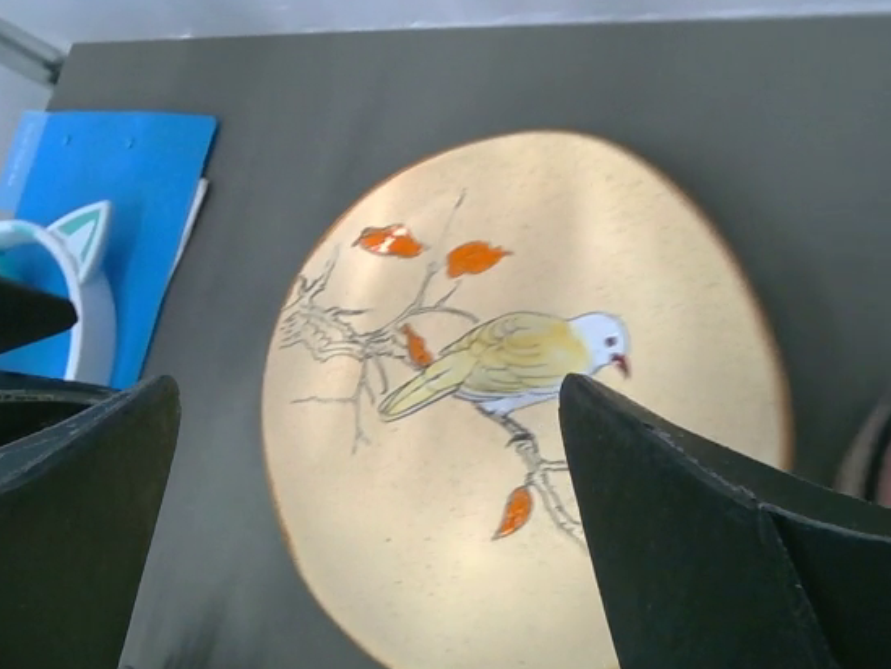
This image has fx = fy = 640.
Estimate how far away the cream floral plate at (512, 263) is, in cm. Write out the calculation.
True span ≈ 19.6 cm
Opposite edges: (334, 618), (683, 196)
Span in pixels = √((683 - 334)² + (618 - 196)²) = 548 px
Distance = focal length × true span / span in pixels = 640 × 19.6 / 548 = 22.9 cm
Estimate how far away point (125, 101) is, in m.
0.464
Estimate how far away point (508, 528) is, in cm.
22.9
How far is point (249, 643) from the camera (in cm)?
28.9
